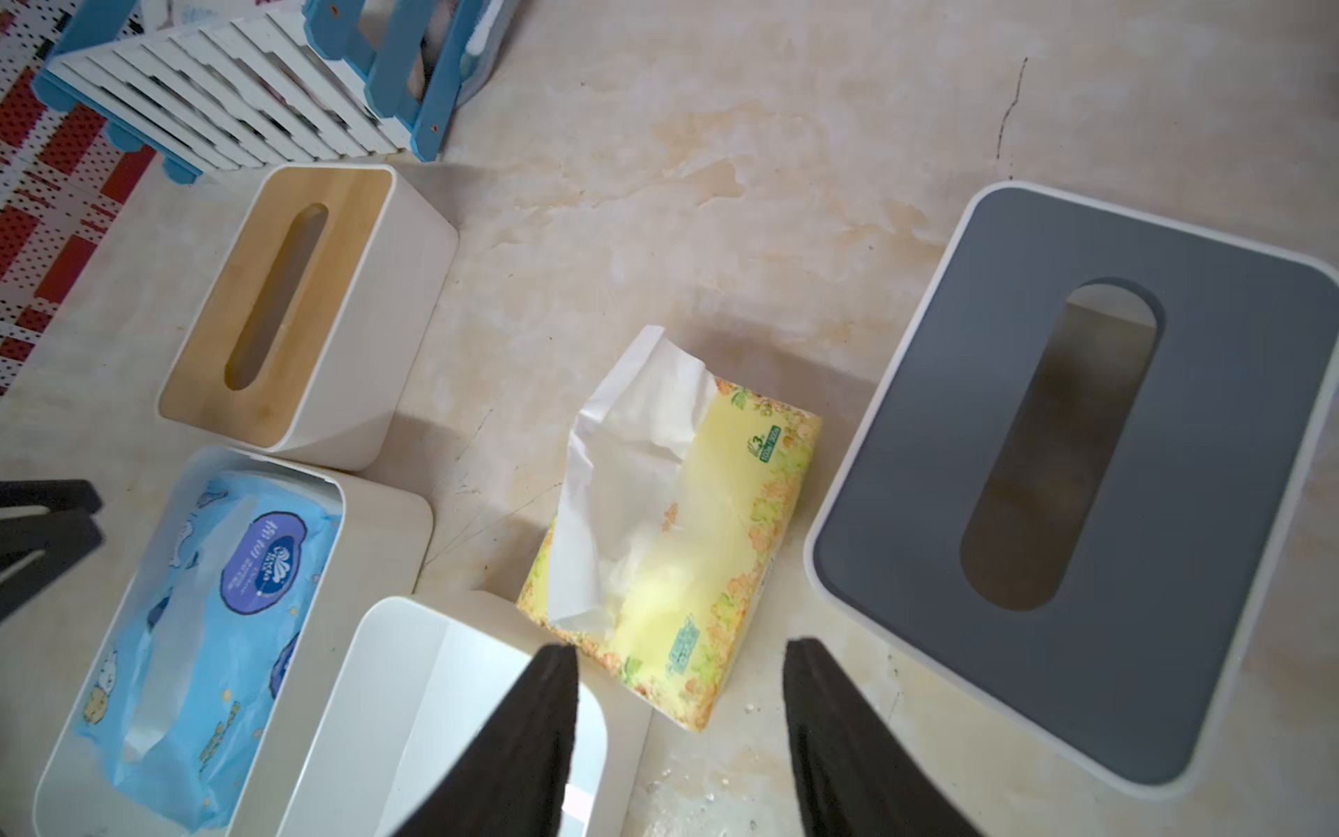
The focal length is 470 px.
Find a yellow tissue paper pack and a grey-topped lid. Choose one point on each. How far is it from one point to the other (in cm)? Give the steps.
Yellow tissue paper pack: at (674, 522), depth ≈ 18.9 cm
Grey-topped lid: at (941, 363), depth ≈ 17.7 cm
Offset in the image plane ≈ 11.7 cm
Depth offset = 18.9 - 17.7 = 1.2 cm
Total distance = sqrt(offset in the image plane^2 + depth offset^2) = sqrt(11.7^2 + 1.2^2) = 11.8 cm
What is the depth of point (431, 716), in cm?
24.7
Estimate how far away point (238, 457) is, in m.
0.261
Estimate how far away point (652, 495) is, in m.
0.190
